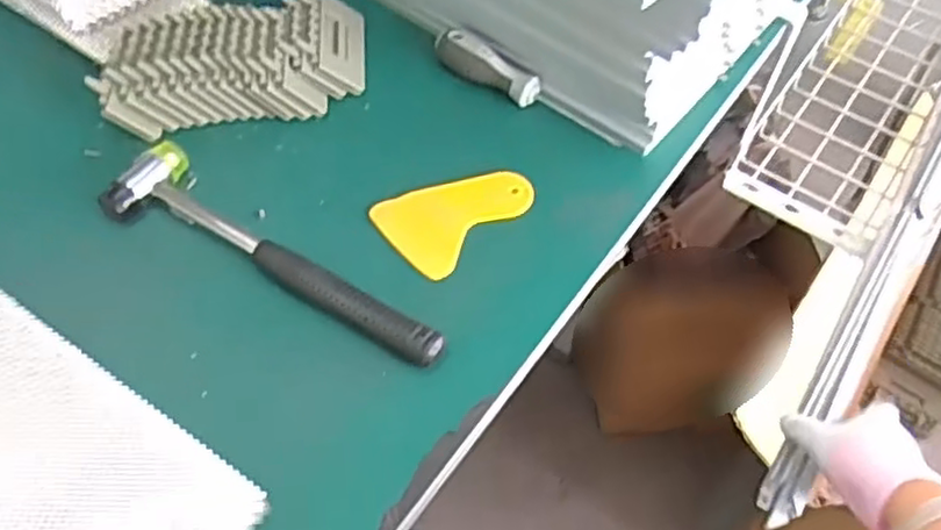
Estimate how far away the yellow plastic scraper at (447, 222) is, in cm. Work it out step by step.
Edges: (407, 263), (518, 172)
Real size ≈ 9.5 cm
Apparent size = √((518 − 407)² + (263 − 172)²) = 144 px
Focal length ≈ 800 px
Depth = focal length × real size ÷ apparent size = 800 × 9.5 ÷ 144 = 52.8 cm
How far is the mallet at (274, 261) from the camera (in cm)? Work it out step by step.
Edges: (114, 180), (444, 339)
Real size ≈ 22.8 cm
Apparent size = √((444 − 114)² + (339 − 180)²) = 366 px
Depth = focal length × real size ÷ apparent size = 800 × 22.8 ÷ 366 = 49.8 cm
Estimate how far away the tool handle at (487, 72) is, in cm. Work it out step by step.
Edges: (437, 37), (536, 98)
Real size ≈ 8.6 cm
Apparent size = √((536 − 437)² + (98 − 37)²) = 116 px
Depth = focal length × real size ÷ apparent size = 800 × 8.6 ÷ 116 = 59.3 cm
